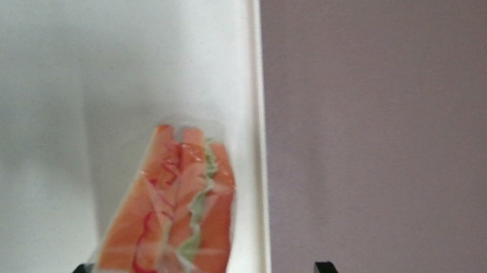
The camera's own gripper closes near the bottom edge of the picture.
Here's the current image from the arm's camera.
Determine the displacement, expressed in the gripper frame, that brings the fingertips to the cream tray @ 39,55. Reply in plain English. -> The move that takes the tool tip to the cream tray @ 39,55, in its own frame, is 10.4 cm left, 9.5 cm up and 7.1 cm forward.
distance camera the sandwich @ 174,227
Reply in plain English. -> The camera is separated from the sandwich @ 174,227 by 14.8 cm.
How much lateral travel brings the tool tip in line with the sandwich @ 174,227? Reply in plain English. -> Lining my fingers up with the sandwich @ 174,227 takes a sideways move of 1.4 cm left.
